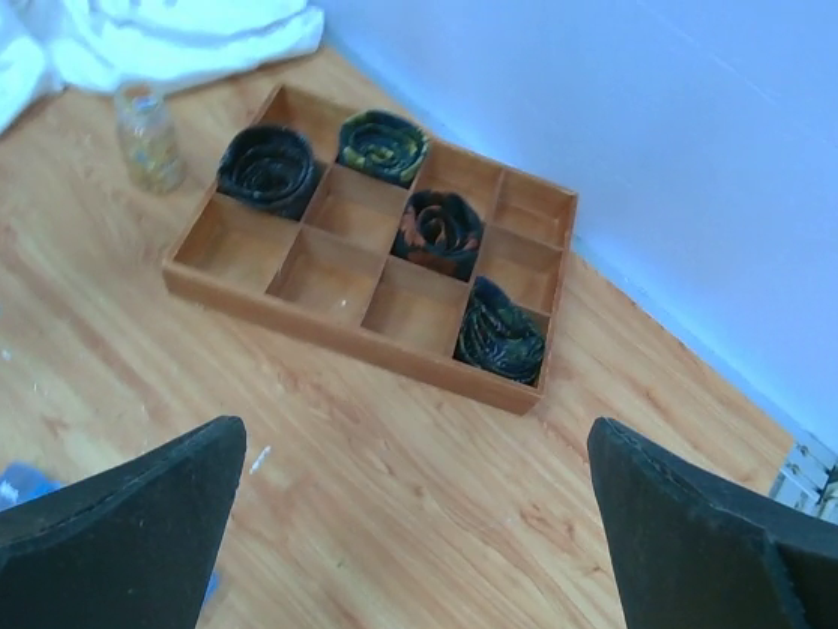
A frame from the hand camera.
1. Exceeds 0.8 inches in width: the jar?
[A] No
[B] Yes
[B] Yes
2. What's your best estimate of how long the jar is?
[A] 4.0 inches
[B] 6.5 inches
[A] 4.0 inches
